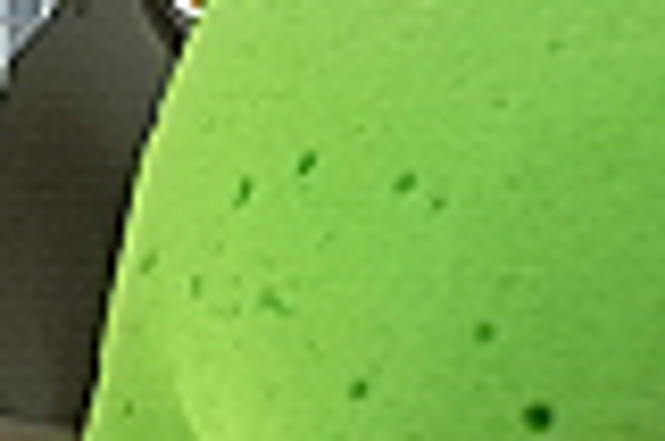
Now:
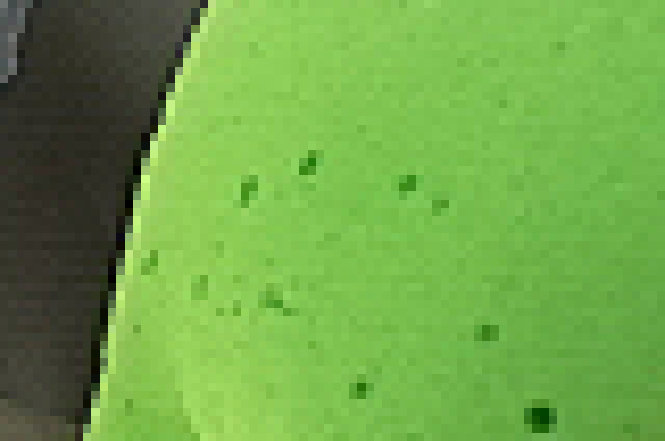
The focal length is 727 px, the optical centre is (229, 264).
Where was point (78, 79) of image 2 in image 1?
[57, 124]
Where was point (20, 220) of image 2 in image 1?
[8, 243]
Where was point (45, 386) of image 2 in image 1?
[39, 388]
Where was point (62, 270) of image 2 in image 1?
[49, 286]
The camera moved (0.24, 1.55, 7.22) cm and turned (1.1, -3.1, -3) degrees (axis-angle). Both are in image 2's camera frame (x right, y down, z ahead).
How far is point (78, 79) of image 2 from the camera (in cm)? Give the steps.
In image 1: (57, 124)
Lens distortion: small
Without the rotation = (57, 124) rotated by (-1.1, 3.1, 3) degrees = (106, 132)
Parallax in y = 132 - 79 = 53 px
Pixels from centre = 132 - 264 = -132 px
Depth = (focal length × move down - pixels from centre × move ahead) / parallax = (727 × 1.55 - (-132) × 7.22) / 53 = (1126.85 - (-953.04)) / 53 = 2079.89 / 53 = 39.2 cm
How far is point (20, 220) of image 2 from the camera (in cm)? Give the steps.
In image 1: (8, 243)
Lens distortion: small
Without the rotation = (8, 243) rotated by (-1.1, 3.1, 3) degrees = (51, 247)
Parallax in x = 51 - 20 = 31 px
Pixels from centre = 51 - 229 = -178 px
Depth = (focal length × move right - pixels from centre × move ahead) / parallax = (727 × 0.24 - (-178) × 7.22) / 31 = (174.48 - (-1285.16)) / 31 = 1459.64 / 31 = 47.1 cm
